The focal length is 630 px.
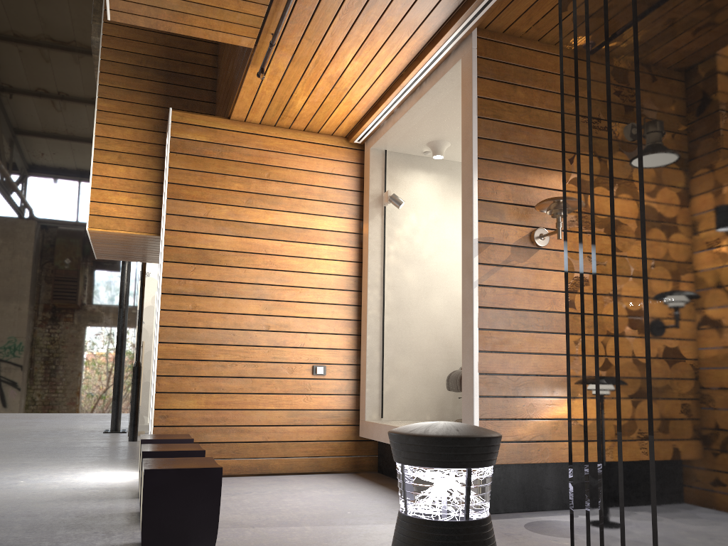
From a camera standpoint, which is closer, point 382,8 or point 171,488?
point 171,488

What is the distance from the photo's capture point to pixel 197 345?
5208 mm

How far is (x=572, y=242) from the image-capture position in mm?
1368

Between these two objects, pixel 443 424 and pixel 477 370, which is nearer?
pixel 443 424

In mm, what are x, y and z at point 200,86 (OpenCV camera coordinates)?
(-1733, -2307, 6660)

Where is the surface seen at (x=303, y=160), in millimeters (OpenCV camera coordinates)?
(-545, -1307, 5710)

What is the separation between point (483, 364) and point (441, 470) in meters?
2.45

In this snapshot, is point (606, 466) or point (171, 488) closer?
point (606, 466)

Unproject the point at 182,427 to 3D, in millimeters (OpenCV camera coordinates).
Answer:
(-1470, 996, 5094)

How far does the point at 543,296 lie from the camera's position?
157 inches

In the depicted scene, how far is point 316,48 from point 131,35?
314 cm

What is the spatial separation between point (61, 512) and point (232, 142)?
325 centimetres

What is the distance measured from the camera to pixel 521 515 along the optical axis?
3.87 meters

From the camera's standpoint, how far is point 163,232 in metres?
5.22

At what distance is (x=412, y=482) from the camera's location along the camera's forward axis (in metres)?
1.42

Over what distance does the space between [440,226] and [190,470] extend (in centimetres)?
372

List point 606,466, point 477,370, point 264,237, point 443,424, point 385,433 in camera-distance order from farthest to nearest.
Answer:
point 264,237
point 385,433
point 477,370
point 443,424
point 606,466

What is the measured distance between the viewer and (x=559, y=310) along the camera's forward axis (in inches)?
158

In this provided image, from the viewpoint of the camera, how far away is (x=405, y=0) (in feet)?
12.4

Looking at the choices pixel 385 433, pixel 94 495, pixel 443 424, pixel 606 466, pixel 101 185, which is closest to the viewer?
pixel 606 466

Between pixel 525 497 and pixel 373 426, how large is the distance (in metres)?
1.60

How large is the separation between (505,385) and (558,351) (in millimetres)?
448

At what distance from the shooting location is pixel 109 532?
3.25 metres
